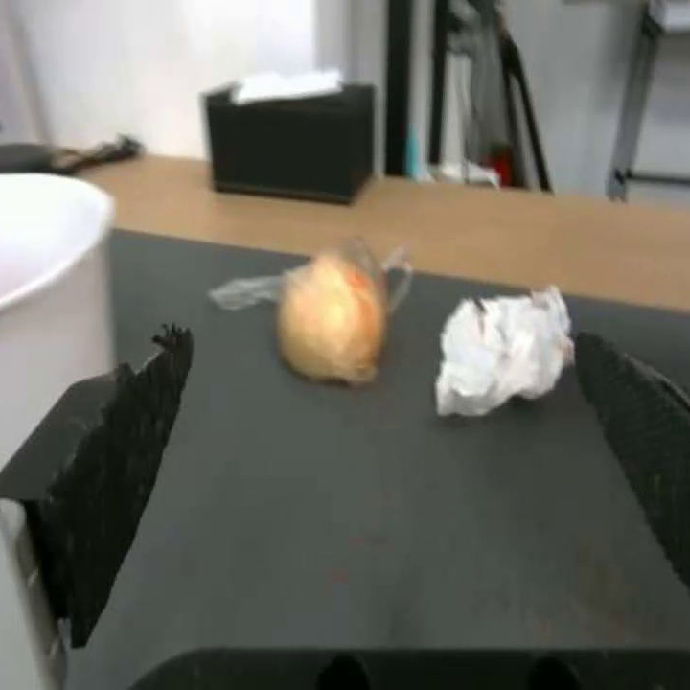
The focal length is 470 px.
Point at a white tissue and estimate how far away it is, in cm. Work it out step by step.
Position in the image: (261, 87)
Opposite edges: (234, 90), (341, 79)
Size in pixels = √((341 − 234)² + (90 − 79)²) = 108 px
Real size ≈ 14.0 cm
Depth = focal length × real size ÷ size in pixels = 470 × 14.0 ÷ 108 = 60.9 cm
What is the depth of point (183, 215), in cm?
58.7
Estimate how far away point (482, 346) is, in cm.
32.0
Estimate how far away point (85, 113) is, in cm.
82.8
